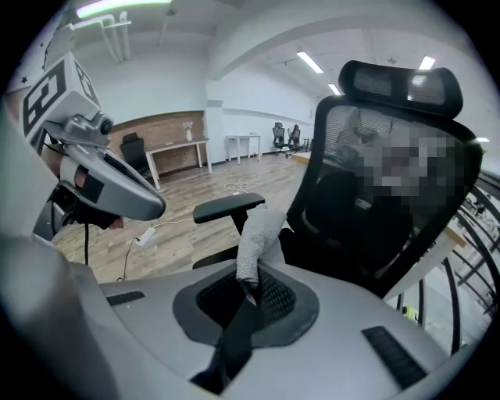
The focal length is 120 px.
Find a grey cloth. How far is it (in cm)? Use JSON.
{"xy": [259, 242], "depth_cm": 10.2}
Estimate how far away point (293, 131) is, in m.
3.28
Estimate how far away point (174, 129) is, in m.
2.11
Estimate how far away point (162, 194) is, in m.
1.74
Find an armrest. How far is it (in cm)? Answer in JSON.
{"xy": [212, 210], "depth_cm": 33.7}
